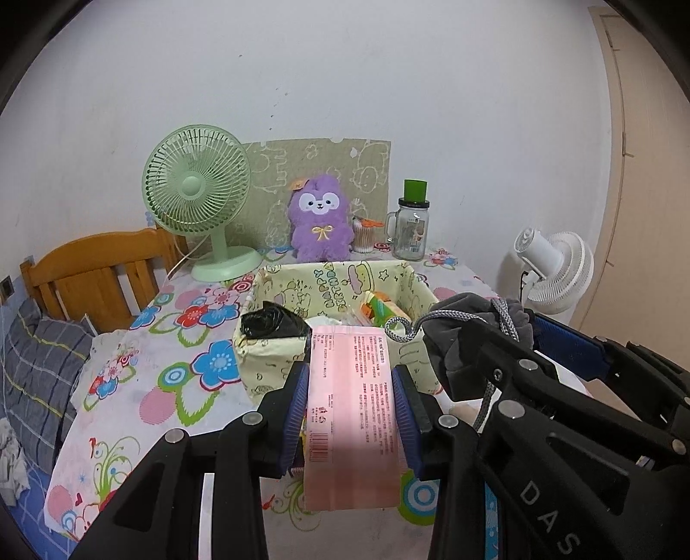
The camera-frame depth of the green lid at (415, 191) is 53.5 cm.
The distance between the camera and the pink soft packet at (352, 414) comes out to 10.7 cm.
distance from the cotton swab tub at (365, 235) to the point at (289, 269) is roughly 33.7 cm
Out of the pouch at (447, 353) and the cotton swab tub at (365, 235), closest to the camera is the pouch.
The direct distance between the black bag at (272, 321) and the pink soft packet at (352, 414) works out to 12.4 cm.
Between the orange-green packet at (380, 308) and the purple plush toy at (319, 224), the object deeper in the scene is the purple plush toy.
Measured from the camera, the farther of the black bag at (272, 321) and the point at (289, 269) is the point at (289, 269).
